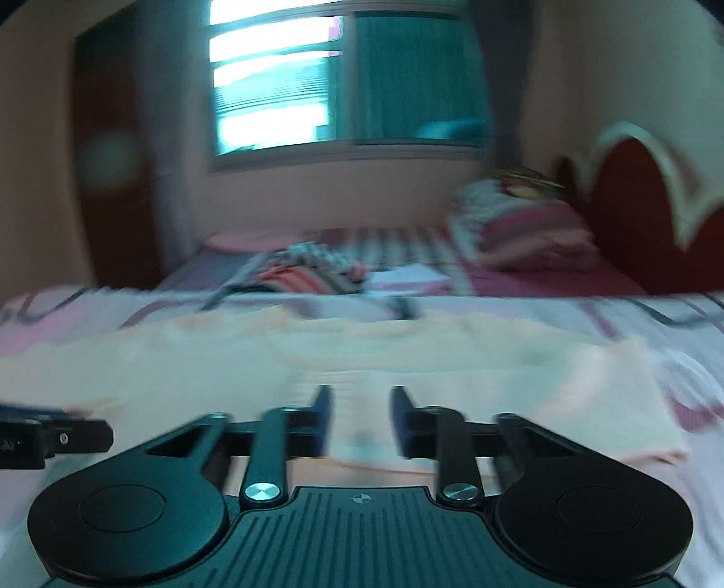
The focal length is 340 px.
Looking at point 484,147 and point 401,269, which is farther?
point 484,147

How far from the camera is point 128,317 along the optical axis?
341mm

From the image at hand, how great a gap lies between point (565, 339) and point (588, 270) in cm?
106.9

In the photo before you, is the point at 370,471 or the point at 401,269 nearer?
the point at 370,471

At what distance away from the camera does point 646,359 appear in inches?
8.89

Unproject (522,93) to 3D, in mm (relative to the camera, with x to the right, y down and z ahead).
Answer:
(876, -1179, 1373)

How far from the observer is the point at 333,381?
0.229 metres

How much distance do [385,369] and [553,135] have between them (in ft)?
6.321

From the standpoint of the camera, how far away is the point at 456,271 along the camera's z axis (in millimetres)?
1159

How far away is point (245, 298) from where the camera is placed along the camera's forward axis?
1.213ft

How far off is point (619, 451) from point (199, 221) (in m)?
2.067

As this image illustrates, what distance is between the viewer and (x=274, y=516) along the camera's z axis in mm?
49

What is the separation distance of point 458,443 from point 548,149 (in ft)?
6.550

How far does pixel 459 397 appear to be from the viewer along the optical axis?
20.8 centimetres

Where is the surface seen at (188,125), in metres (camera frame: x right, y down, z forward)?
(-1.006, -1.096, 1.566)

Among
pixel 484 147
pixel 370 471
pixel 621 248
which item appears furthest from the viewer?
pixel 484 147

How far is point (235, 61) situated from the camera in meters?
1.491

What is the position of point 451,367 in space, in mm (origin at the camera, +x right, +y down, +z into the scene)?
(67, 40, 236)

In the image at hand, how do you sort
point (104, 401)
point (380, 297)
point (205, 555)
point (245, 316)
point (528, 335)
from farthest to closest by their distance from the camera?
point (380, 297) > point (245, 316) > point (528, 335) > point (104, 401) > point (205, 555)

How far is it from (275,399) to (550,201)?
4.093 ft

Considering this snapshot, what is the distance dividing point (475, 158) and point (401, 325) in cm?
166.6

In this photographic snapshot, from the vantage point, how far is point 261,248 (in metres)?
1.516

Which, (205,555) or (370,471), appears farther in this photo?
(370,471)
